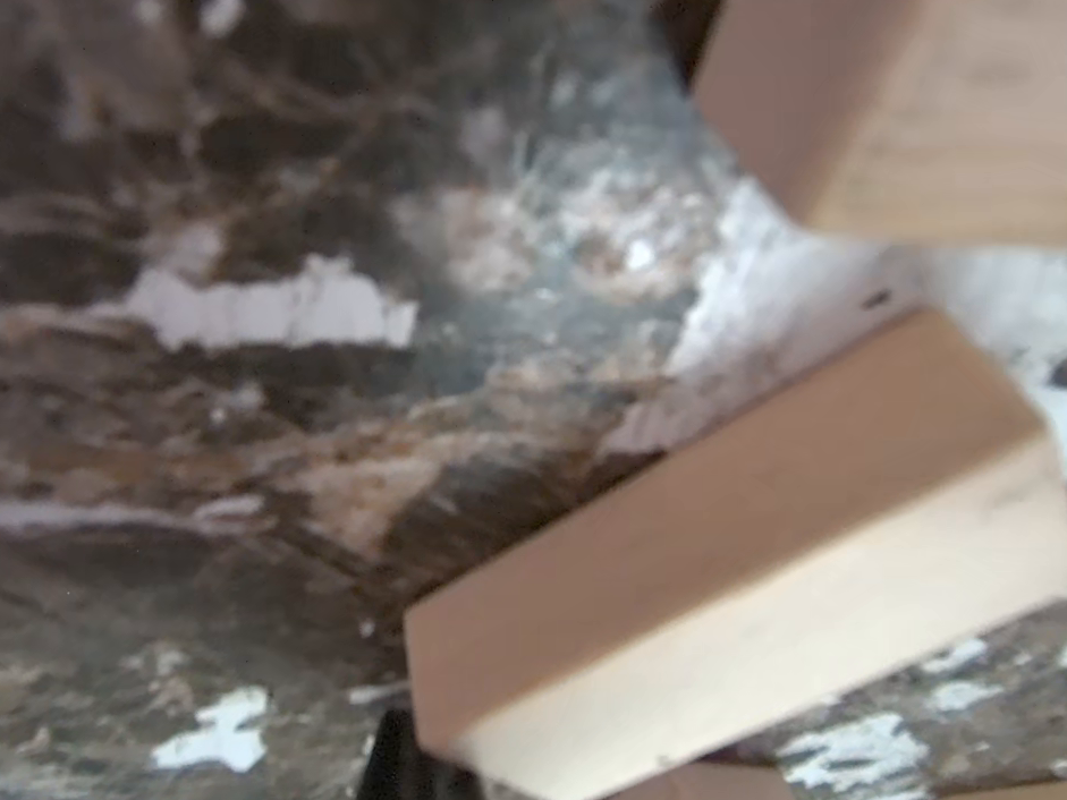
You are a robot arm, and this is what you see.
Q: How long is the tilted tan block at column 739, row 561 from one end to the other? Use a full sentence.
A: The maximum extent of the tilted tan block at column 739, row 561 is roughly 6.0 cm.
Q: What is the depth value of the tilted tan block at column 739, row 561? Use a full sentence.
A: The camera is separated from the tilted tan block at column 739, row 561 by 6.5 cm.
